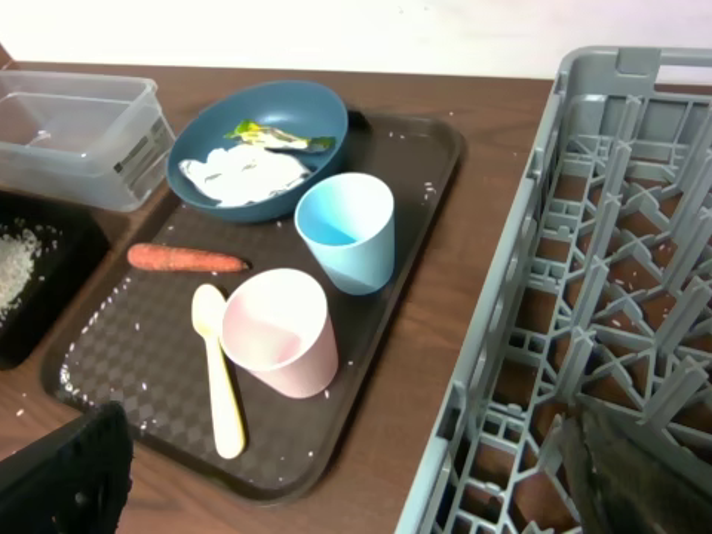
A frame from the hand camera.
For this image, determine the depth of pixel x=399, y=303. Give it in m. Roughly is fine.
0.41 m
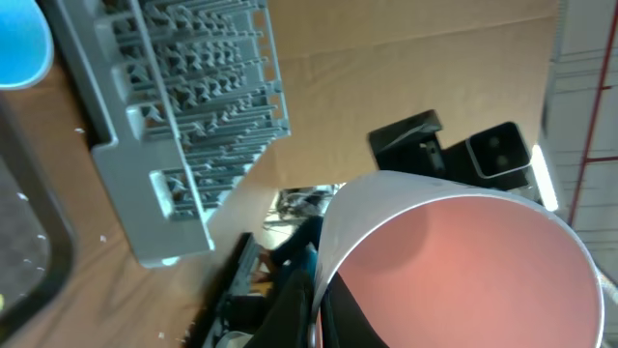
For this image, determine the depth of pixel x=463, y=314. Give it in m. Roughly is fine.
0.11 m
